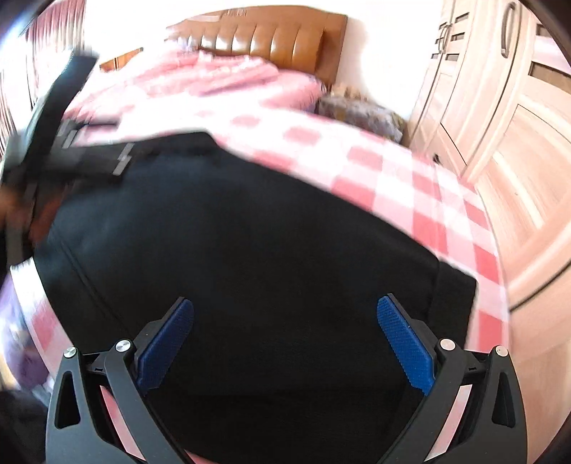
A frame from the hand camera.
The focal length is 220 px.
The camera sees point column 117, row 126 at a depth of 379 mm.
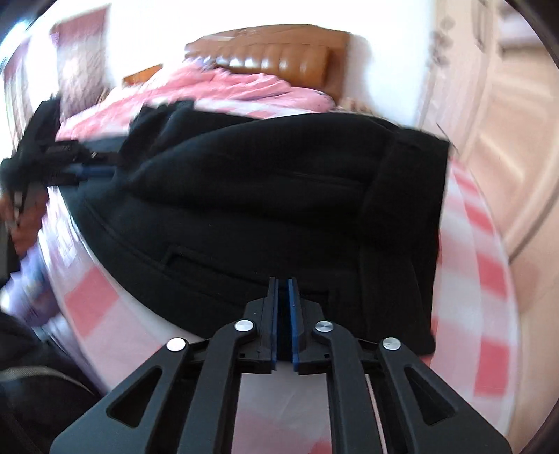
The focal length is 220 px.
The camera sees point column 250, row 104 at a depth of 502 mm.
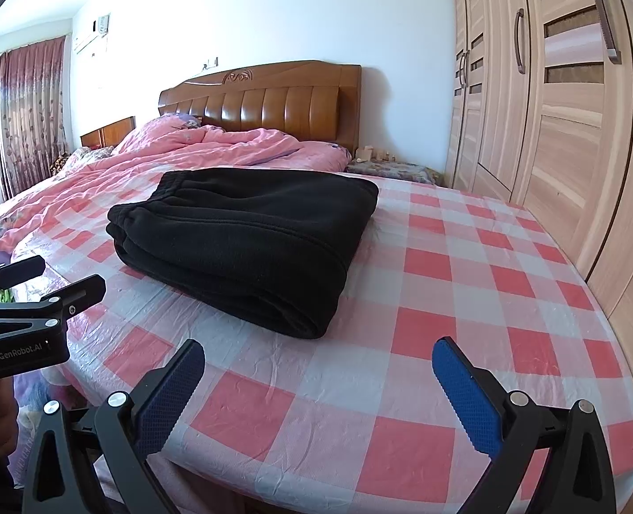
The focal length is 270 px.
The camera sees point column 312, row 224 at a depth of 223 mm.
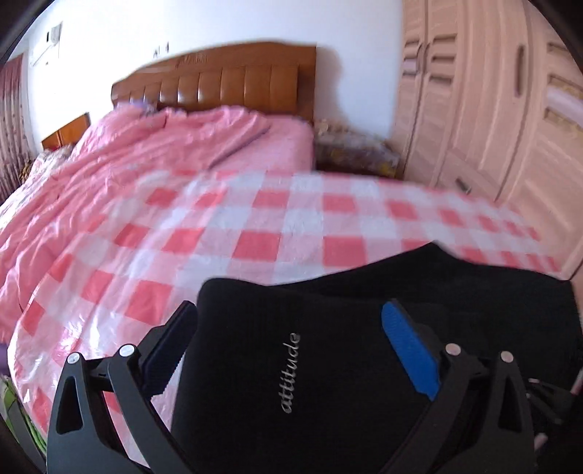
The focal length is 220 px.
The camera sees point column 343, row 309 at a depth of 181 mm.
